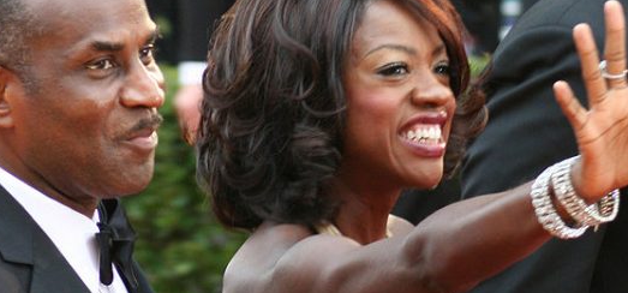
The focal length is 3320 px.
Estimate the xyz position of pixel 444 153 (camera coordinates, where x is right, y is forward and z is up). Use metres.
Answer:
(0.25, 6.30, -0.01)

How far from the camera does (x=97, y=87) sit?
5.16 m

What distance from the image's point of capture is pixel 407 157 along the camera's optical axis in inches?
226

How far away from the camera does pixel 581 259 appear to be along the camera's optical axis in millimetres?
6879

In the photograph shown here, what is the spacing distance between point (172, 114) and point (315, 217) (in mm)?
4644

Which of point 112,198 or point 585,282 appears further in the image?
point 585,282

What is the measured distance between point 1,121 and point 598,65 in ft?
3.36

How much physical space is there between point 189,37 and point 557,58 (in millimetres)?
4261

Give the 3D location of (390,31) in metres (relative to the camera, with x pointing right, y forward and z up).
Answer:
(0.13, 5.74, 0.20)

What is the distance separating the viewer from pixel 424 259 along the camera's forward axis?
4821 mm

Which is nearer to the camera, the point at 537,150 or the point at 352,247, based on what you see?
the point at 352,247

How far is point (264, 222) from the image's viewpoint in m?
5.93

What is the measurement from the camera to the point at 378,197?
6.02 meters

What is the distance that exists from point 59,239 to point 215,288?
5.10m

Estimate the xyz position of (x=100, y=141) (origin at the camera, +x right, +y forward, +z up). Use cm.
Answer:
(-33, 519, 1)

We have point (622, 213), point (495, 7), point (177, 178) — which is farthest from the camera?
point (495, 7)

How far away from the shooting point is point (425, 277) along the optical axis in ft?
15.8

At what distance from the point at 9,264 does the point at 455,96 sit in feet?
4.39

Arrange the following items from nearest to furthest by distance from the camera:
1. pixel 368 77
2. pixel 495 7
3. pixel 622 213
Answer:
1. pixel 368 77
2. pixel 622 213
3. pixel 495 7

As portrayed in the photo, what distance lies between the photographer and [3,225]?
16.8 feet

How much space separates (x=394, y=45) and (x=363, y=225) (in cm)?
46

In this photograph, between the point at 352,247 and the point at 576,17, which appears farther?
the point at 576,17

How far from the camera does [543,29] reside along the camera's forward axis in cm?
707
